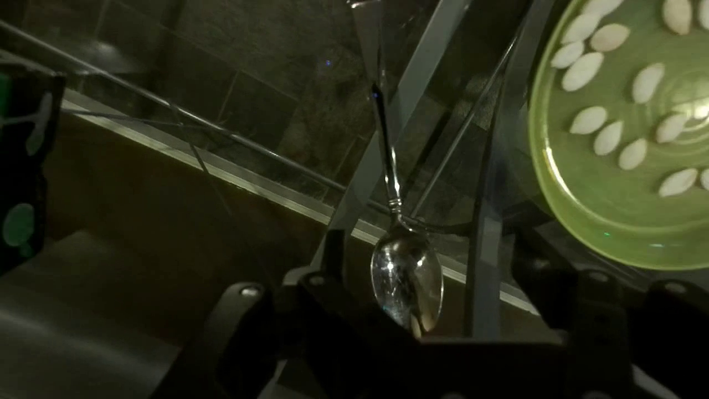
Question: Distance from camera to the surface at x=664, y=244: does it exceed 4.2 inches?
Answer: Yes.

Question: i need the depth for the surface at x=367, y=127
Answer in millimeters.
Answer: About 957 millimeters from the camera.

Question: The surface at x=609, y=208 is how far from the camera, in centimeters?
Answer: It's roughly 23.8 centimeters from the lens.

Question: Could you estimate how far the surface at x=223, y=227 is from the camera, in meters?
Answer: 0.742 meters, roughly.

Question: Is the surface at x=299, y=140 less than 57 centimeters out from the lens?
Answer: No.

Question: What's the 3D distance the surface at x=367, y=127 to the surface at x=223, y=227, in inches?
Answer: Just about 16.1 inches.

